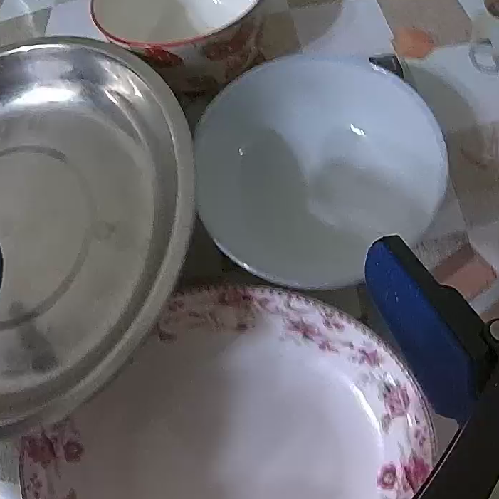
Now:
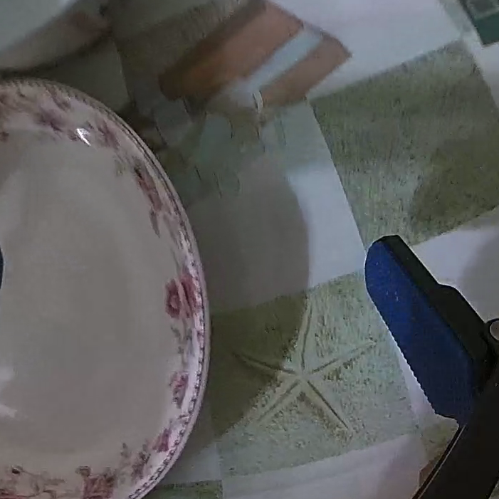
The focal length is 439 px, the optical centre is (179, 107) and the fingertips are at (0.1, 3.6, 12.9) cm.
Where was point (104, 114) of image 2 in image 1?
[376, 342]
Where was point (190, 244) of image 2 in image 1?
[426, 437]
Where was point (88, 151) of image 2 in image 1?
[334, 361]
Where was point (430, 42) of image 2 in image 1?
out of view
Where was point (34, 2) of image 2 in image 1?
[284, 206]
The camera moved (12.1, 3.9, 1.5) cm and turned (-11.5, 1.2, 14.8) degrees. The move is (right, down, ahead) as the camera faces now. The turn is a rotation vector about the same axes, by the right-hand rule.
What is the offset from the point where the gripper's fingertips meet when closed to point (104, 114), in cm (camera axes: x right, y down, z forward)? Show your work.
In image 1: (376, 342)
Lens distortion: too large to triangulate
Estimated depth ≈ 14.6 cm
Right of the camera = (x - centre x) × depth / focal length = (104 - 179) × 14.6 / 439 = -2.5 cm
Down from the camera = (y - centre y) × depth / focal length = (114 - 107) × 14.6 / 439 = 0.2 cm
From the fingertips = (right, down, depth) - fingertips = (-2.5, 0.2, 14.6) - (0.1, 3.6, 12.9) = (-2.6, -3.4, 1.7) cm
Between the fingers? no
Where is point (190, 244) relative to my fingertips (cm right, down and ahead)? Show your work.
In image 1: (426, 437)
Lens distortion: too large to triangulate
Estimated depth ≈ 11.9 cm
Right of the camera = (x - centre x) × depth / focal length = (190 - 179) × 11.9 / 439 = 0.3 cm
Down from the camera = (y - centre y) × depth / focal length = (244 - 107) × 11.9 / 439 = 3.7 cm
From the fingertips = (right, down, depth) - fingertips = (0.3, 3.7, 11.9) - (0.1, 3.6, 12.9) = (0.2, 0.1, -1.0) cm
Between the fingers? yes
